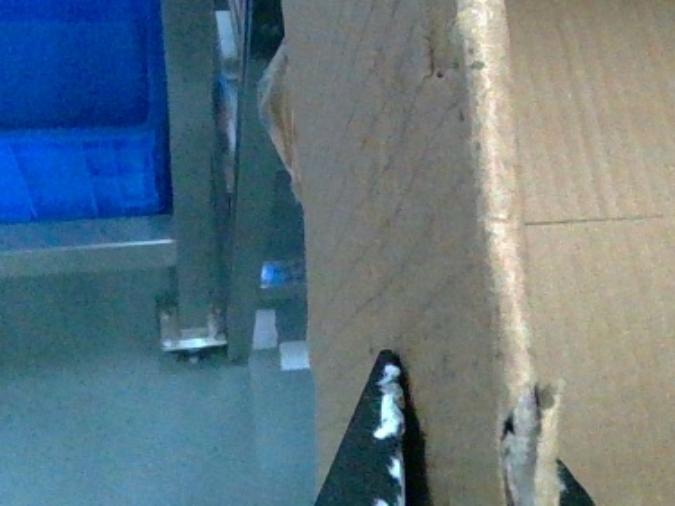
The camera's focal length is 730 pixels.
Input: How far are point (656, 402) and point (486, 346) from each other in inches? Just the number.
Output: 9.0
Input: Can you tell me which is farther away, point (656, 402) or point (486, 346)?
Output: point (656, 402)
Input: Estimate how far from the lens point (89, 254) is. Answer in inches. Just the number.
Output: 31.4
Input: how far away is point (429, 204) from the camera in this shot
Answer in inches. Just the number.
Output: 3.2
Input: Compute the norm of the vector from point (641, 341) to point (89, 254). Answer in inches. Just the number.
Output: 25.6
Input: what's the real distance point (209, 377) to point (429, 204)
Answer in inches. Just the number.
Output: 41.7
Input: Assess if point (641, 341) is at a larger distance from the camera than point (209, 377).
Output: Nope
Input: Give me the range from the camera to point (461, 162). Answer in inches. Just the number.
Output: 2.8
